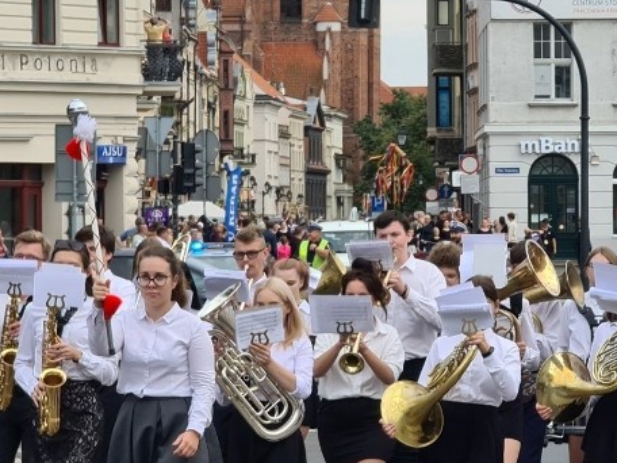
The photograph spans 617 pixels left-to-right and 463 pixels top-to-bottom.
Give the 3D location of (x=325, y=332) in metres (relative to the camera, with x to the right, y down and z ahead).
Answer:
(0.09, 0.54, 10.72)

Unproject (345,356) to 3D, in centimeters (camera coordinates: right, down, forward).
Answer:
(20, 67, 1074)

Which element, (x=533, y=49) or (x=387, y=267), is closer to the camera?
(x=387, y=267)

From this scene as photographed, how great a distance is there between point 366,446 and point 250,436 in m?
1.15

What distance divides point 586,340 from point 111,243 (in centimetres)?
298

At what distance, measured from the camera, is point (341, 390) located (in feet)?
36.4

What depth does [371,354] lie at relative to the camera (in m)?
10.8

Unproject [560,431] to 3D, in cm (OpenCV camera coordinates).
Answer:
(152, 121, 1203)

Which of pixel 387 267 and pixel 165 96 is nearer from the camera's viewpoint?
pixel 387 267

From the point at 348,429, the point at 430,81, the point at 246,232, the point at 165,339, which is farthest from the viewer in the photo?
the point at 430,81

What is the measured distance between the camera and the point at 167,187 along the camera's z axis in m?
39.5

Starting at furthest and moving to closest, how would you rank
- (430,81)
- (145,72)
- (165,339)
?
(430,81) > (145,72) > (165,339)

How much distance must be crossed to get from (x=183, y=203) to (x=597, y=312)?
46.3 metres

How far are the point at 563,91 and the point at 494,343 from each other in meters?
45.0

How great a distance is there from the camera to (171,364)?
9277 mm

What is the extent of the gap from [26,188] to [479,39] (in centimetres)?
2170

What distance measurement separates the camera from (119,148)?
40522 mm

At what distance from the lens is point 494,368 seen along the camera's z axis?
32.2 ft

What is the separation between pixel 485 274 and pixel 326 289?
38.0 inches

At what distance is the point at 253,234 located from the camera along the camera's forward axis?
13298mm

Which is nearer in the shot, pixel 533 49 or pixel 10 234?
pixel 10 234

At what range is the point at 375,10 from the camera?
3061 cm

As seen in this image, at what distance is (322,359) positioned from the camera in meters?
11.0
